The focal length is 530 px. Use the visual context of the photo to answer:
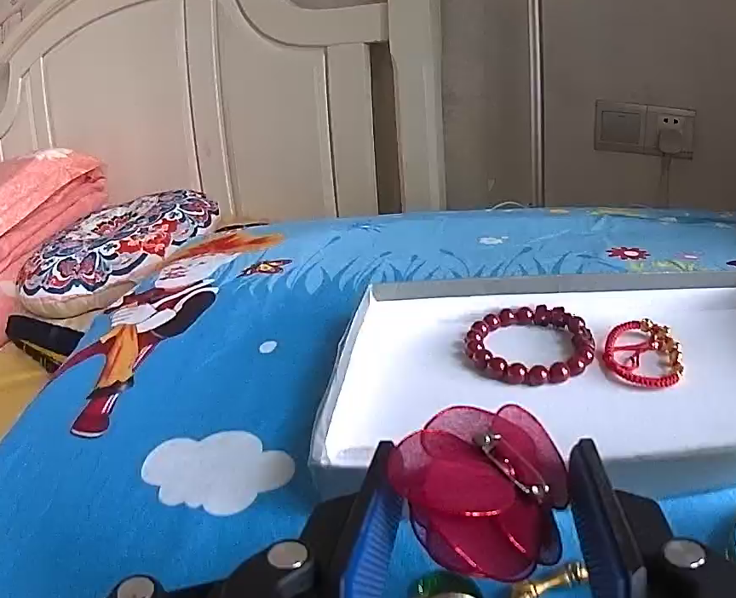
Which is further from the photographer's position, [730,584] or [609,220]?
[609,220]

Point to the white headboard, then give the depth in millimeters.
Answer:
(216, 107), 990 millimeters

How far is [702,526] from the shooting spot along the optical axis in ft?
0.555

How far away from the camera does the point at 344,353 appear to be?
0.903 ft

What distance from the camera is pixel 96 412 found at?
313mm

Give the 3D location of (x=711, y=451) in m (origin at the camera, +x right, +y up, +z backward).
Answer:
(0.134, -0.061, -0.170)

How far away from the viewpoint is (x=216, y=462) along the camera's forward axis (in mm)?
259

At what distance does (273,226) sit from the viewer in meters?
0.578

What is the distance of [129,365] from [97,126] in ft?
3.355

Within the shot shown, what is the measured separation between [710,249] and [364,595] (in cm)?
48.7

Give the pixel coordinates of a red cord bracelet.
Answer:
[642,353]

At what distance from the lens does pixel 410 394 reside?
28.2cm

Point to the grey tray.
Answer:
(353,354)

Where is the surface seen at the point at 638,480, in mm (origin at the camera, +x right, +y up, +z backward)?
(106, -74, -182)

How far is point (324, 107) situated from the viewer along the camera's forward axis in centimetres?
91.1

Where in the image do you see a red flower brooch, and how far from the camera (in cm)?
(480,499), 9.2 cm

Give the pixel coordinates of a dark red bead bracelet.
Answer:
[531, 345]

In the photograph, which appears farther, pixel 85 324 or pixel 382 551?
pixel 85 324

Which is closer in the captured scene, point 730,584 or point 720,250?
point 730,584

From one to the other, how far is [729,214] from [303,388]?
0.533 meters

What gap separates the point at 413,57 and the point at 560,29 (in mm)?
248

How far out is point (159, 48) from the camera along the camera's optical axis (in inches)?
38.62
